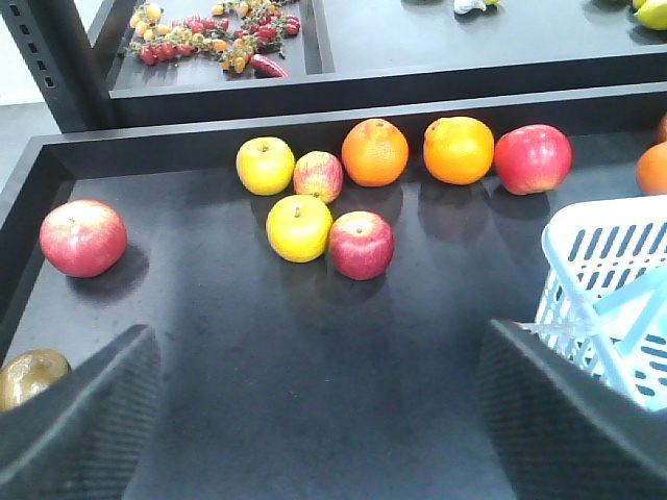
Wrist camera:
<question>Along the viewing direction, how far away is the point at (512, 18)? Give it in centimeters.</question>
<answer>105.1 cm</answer>
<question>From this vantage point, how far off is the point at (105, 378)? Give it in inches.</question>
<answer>3.6 in</answer>
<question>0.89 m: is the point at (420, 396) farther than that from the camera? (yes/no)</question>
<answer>no</answer>
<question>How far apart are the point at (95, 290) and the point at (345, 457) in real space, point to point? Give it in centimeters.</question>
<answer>35.5 cm</answer>
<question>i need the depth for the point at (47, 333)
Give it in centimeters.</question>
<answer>57.9 cm</answer>
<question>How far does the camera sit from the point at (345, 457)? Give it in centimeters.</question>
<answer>47.0 cm</answer>
